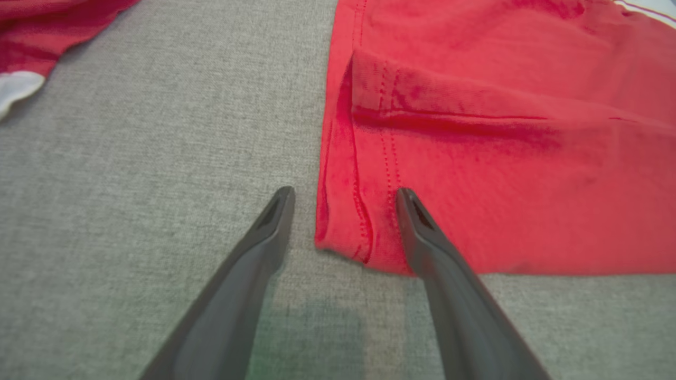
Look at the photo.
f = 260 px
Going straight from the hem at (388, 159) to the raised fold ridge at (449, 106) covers 32 millimetres.
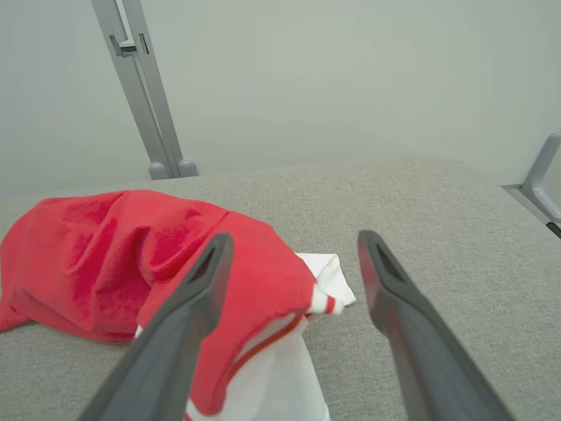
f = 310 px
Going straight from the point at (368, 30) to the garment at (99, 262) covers 608 millimetres.
